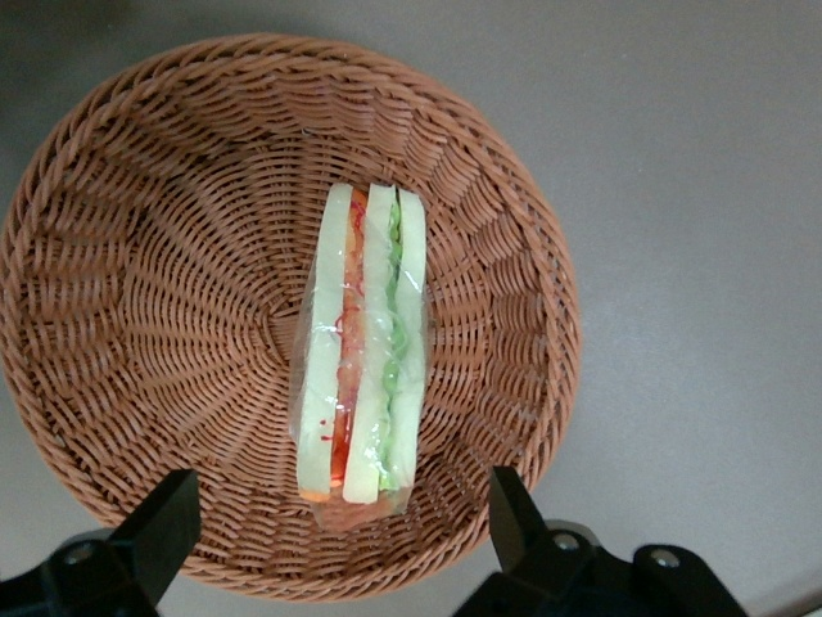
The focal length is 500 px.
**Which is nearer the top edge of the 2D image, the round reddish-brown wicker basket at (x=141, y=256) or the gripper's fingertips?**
The round reddish-brown wicker basket at (x=141, y=256).

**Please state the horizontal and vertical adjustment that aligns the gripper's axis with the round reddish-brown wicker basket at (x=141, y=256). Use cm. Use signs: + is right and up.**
-14, 7

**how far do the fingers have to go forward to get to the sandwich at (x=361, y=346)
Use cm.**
4

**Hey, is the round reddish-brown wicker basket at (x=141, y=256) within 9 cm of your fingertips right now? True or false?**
False.

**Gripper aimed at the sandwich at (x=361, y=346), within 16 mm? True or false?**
False.

